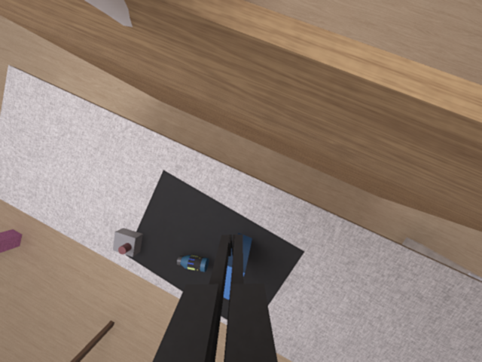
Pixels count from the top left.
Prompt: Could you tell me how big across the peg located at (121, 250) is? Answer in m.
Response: 0.030 m.

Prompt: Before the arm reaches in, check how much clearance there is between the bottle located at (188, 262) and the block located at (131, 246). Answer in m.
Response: 0.166 m.

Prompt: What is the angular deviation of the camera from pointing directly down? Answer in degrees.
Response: 11°.

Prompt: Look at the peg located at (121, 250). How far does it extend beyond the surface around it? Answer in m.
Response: 0.027 m.

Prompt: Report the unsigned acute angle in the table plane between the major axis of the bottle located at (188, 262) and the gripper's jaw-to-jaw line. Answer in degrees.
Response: 5°.

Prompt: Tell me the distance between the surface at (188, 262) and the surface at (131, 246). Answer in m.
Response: 0.222 m.

